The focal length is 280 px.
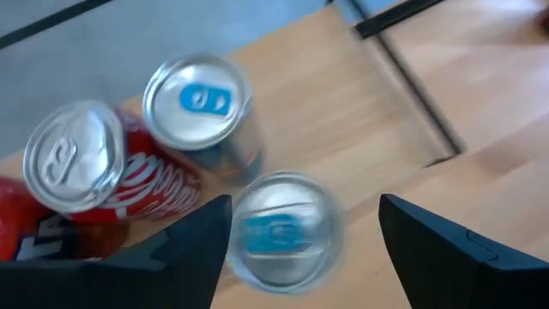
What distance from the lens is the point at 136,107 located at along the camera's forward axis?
285mm

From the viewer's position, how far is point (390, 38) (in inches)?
18.03

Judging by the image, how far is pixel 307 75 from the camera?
0.926 ft

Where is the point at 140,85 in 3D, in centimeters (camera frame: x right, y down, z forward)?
(-66.0, -34.7, 133.0)

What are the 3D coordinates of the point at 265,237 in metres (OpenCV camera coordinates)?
(-0.005, 0.035, 0.122)

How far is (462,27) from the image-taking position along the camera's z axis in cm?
46.1

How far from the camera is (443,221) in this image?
0.259 feet

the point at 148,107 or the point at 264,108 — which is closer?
the point at 148,107

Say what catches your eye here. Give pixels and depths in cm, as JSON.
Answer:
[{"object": "blue can", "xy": [279, 227], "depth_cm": 12.2}, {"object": "red cans", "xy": [95, 172], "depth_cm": 13.2}]

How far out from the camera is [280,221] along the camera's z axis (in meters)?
0.123

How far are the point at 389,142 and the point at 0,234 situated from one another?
0.283 meters

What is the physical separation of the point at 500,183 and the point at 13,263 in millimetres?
519

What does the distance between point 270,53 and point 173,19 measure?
1.380 m

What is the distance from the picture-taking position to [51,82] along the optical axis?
1.351m

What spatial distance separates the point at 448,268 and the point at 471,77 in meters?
0.487

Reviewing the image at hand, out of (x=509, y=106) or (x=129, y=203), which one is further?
(x=509, y=106)

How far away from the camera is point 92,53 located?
54.32 inches
